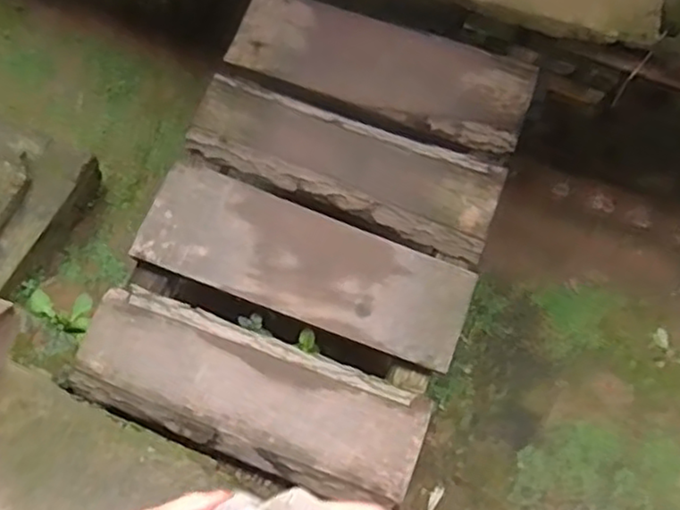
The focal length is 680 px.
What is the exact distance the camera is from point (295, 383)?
4.637 ft

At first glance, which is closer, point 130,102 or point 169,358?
point 169,358

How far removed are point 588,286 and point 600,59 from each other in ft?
2.003

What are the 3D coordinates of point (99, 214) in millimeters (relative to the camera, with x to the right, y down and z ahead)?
(-651, -109, 1820)

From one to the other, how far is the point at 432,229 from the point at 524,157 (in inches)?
24.59

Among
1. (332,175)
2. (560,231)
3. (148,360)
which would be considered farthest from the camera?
(560,231)

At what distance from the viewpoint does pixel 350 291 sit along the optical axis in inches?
58.68

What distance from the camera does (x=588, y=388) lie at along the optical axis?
1.727 meters

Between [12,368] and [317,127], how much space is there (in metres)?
0.839

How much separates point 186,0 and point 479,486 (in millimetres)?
1508

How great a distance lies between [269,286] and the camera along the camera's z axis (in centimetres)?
149.8

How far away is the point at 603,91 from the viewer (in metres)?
1.739

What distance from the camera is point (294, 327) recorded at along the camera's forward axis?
1506 millimetres

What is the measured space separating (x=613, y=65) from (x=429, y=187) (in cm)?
60.0

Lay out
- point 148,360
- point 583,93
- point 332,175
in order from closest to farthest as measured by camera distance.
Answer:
point 148,360 < point 332,175 < point 583,93

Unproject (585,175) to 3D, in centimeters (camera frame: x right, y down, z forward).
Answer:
(72.4, -23.6, 204.1)

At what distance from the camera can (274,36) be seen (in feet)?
5.552

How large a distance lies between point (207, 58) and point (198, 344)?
0.961 m

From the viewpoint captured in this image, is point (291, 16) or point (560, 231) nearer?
point (291, 16)

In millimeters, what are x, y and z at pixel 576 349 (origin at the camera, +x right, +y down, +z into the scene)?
(609, 243, 1796)

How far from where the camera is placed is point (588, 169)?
202.4 cm

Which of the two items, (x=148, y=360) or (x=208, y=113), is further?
(x=208, y=113)

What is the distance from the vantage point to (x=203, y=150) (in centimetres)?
160.4
